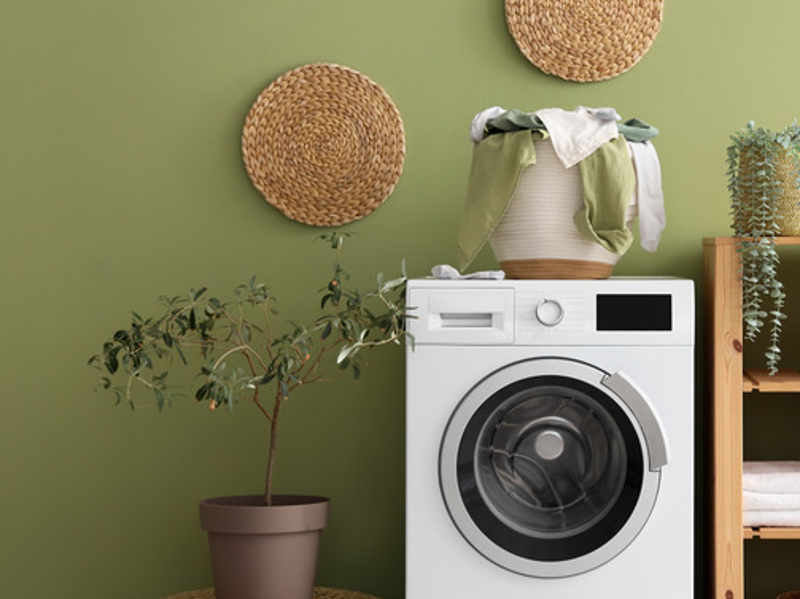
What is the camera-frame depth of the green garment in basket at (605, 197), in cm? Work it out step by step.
Edge pixels: (620, 138), (617, 256)
Real size across the line of sight: about 26.3 cm
Apparent size = sqrt((620 - 617)^2 + (256 - 138)^2) = 118 px
Focal length: about 1190 px
Depth = focal length * real size / apparent size = 1190 * 26.3 / 118 = 265.2 cm
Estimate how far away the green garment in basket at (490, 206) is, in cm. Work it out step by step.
Edge pixels: (532, 133), (460, 256)
Real size across the line of sight: about 31.7 cm
Apparent size = sqrt((532 - 460)^2 + (256 - 133)^2) = 143 px
Depth = focal length * real size / apparent size = 1190 * 31.7 / 143 = 263.8 cm
